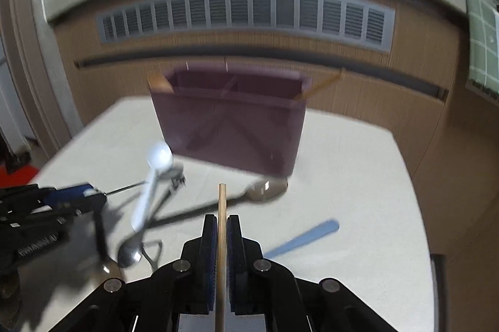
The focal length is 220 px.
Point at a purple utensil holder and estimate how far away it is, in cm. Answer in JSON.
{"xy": [238, 116], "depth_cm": 22.4}
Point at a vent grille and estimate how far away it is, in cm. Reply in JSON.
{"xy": [310, 13], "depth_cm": 27.0}
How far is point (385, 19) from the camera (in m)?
0.223
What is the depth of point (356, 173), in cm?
26.0
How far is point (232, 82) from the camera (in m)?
0.278
